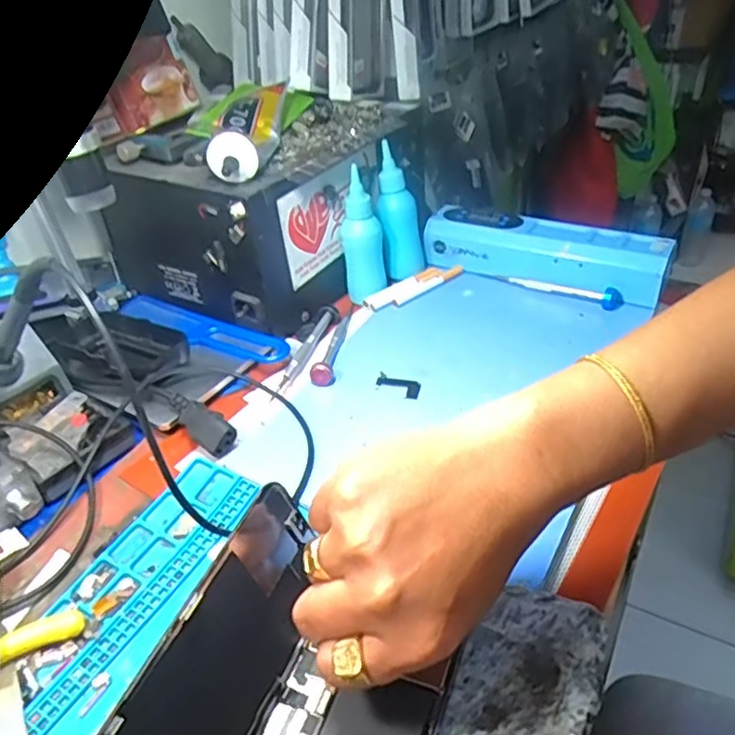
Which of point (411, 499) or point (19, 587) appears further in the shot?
point (19, 587)

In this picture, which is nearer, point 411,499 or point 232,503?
point 411,499

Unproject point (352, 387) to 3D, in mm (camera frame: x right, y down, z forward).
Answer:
(-11, 15, 480)

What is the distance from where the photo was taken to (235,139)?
46.5 cm

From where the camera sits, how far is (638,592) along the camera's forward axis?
3.932ft

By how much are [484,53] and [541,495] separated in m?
0.947

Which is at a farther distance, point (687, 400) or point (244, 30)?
point (244, 30)

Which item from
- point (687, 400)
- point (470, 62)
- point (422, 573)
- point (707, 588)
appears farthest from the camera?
point (707, 588)

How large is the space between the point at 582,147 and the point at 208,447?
1.260 metres

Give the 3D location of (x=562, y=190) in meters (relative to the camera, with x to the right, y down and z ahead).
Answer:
(0.472, -0.427, 1.570)

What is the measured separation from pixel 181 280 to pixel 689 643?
1103mm

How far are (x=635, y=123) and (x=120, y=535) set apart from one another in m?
1.558

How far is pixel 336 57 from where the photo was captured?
602 mm

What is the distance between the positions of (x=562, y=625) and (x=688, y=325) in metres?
0.151

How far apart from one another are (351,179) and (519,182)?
116.6 centimetres

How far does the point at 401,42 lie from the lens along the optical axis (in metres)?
0.609

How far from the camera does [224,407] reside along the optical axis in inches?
19.25

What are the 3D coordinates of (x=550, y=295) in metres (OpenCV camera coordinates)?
(0.158, -0.062, 0.559)

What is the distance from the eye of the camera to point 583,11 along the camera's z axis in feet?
4.332

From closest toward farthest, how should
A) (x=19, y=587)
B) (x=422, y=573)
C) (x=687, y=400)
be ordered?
(x=422, y=573) → (x=687, y=400) → (x=19, y=587)

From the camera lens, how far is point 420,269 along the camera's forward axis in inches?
23.81

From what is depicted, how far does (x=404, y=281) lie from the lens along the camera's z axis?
577mm

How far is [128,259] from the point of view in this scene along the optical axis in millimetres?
594
